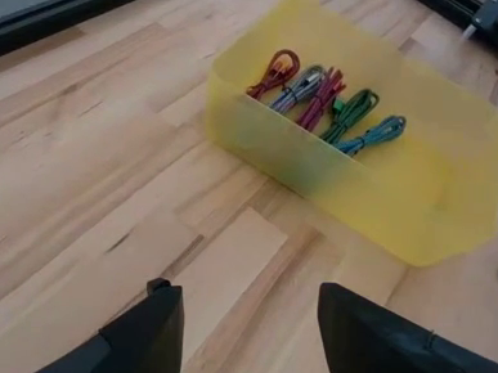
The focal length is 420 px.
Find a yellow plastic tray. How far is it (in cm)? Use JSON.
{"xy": [449, 166], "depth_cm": 43.6}
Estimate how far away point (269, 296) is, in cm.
31.4
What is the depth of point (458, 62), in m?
0.58
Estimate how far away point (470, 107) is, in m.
0.39
